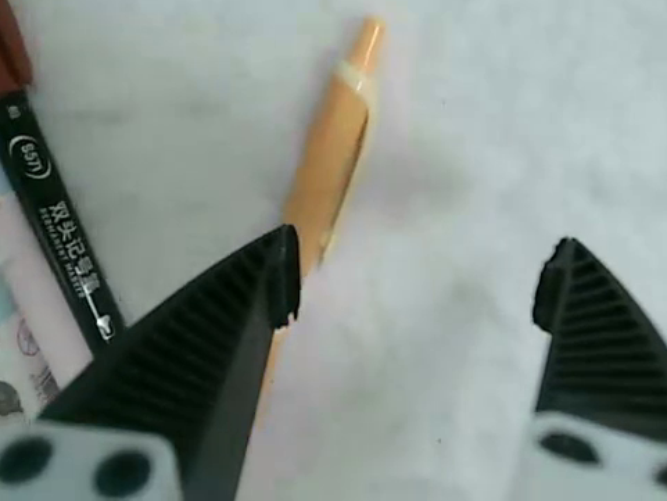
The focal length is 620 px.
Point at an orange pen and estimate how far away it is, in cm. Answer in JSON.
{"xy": [332, 147], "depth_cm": 15.9}
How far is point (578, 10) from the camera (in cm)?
14.6
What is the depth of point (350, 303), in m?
0.17
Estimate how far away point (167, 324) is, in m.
0.10
